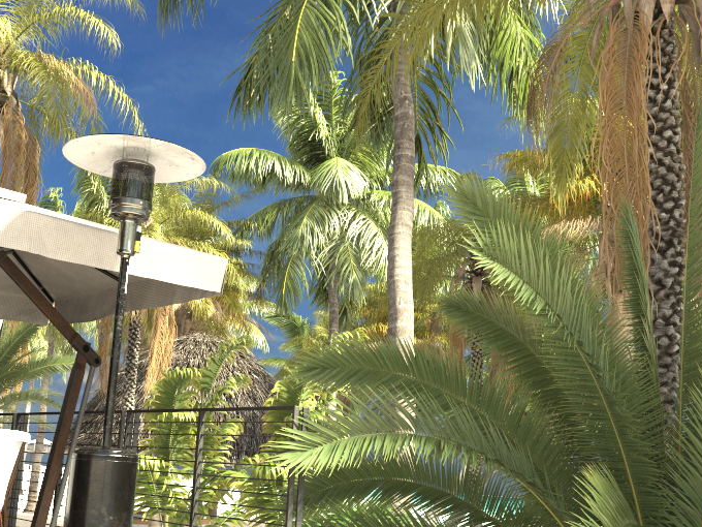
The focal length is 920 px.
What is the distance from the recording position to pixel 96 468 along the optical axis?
3997 mm

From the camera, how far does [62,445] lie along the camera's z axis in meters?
5.69

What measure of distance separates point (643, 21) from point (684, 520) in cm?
456

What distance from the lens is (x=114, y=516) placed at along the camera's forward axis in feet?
13.1

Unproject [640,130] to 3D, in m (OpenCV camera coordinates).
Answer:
(2.30, -1.05, 7.47)

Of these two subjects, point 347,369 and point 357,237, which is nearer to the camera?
point 347,369

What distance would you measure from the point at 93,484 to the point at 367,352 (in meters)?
2.36

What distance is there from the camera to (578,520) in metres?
6.11

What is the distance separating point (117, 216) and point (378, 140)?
41.4 feet

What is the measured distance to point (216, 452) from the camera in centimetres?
1497

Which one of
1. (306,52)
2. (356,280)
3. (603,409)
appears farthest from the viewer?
(356,280)

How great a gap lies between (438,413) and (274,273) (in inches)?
1072

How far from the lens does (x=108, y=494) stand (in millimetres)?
3990

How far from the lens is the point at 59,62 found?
18.8 meters

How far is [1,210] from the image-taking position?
445cm

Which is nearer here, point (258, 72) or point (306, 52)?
point (306, 52)

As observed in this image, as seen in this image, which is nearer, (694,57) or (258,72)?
(694,57)

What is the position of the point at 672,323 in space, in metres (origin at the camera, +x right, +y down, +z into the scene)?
(2.70, 0.51, 7.84)

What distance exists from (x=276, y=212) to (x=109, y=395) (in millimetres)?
26503

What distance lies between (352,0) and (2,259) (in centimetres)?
1128

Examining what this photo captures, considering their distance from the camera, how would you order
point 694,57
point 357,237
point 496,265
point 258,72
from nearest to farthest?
point 496,265 → point 694,57 → point 258,72 → point 357,237

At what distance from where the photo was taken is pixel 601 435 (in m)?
5.55

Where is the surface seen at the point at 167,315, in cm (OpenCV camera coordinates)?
(-432, 123, 2136)
